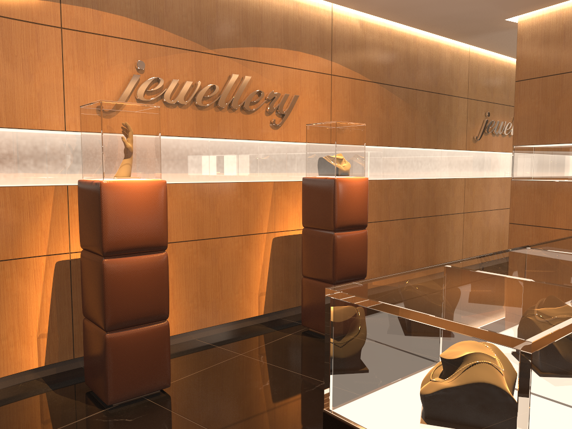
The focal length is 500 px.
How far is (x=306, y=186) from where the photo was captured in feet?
15.4

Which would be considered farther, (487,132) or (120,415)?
(487,132)

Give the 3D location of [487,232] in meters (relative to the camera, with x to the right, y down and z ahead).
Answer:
(3.17, 0.28, 7.81)

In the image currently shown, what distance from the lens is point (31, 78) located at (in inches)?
138

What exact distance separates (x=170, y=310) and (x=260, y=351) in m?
0.87

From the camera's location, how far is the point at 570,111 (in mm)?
5244

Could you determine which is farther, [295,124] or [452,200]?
[452,200]

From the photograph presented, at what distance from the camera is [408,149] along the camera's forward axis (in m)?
6.37

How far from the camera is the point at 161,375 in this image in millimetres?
3434

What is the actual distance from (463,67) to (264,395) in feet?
18.3

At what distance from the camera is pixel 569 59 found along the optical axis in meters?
5.22

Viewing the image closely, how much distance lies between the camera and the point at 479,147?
748cm

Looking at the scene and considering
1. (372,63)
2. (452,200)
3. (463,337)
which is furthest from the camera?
(452,200)

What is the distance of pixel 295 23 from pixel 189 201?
216 cm

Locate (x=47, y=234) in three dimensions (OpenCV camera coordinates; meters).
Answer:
(-1.76, 0.15, 3.66)

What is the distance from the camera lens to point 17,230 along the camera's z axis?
11.5 feet

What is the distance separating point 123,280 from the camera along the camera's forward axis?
3.21 metres

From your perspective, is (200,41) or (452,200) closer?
(200,41)

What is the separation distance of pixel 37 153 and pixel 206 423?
2225 millimetres

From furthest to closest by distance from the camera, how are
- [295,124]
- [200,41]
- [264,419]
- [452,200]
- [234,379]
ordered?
[452,200], [295,124], [200,41], [234,379], [264,419]

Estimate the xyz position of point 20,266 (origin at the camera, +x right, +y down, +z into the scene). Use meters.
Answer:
(-1.90, 0.37, 3.54)

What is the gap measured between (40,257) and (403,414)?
3170mm

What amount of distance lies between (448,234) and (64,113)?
534cm
